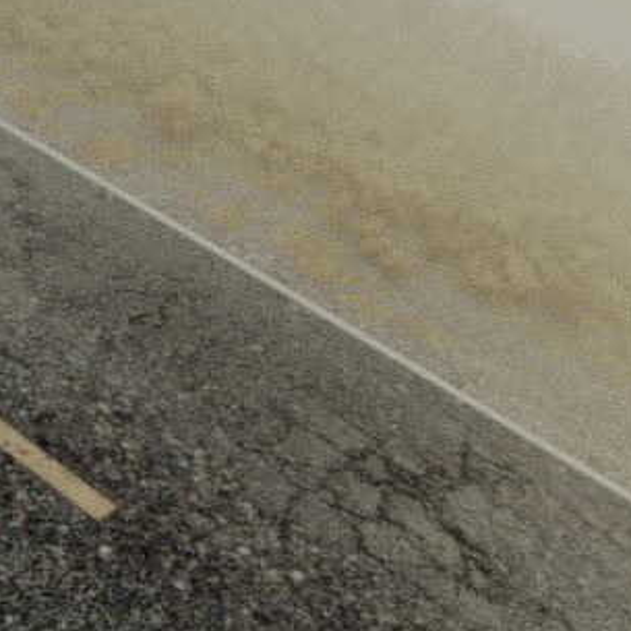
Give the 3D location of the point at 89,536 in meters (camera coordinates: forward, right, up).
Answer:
(4.68, -1.55, -1.57)

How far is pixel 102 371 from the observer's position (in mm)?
6115

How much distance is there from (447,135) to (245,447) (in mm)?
10724

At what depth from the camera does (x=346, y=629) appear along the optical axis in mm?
4388

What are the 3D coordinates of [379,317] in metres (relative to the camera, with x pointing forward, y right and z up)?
(8.14, 0.82, -0.07)

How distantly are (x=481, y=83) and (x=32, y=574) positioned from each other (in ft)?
52.4

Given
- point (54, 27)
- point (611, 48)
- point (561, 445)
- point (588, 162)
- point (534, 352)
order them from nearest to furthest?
point (561, 445) → point (534, 352) → point (54, 27) → point (588, 162) → point (611, 48)

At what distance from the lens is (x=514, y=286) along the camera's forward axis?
9.36 metres

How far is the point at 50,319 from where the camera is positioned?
21.5 ft

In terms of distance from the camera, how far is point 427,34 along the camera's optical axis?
20.2m

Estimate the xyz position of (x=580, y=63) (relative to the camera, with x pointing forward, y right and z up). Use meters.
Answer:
(19.73, 7.84, 7.25)

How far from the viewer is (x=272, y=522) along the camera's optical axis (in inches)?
199

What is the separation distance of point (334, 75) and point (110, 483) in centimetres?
1212

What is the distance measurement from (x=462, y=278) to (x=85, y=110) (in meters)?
6.46

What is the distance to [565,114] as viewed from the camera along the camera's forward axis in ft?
58.4

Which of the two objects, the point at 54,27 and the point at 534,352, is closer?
the point at 534,352

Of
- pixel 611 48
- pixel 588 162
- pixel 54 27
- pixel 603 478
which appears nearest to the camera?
pixel 603 478

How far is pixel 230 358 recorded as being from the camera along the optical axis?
666cm

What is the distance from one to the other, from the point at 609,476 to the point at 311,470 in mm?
3293

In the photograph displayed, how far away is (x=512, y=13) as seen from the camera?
33059mm

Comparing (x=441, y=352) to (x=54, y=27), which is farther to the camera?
(x=54, y=27)

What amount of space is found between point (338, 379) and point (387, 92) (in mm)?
10530

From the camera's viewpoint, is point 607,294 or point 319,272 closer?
point 319,272
